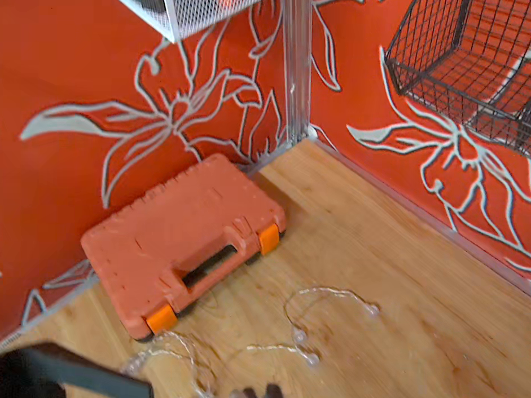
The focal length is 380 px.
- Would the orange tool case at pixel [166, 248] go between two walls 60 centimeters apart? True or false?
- True.
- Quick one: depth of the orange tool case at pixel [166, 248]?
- Close to 55.2 centimeters.
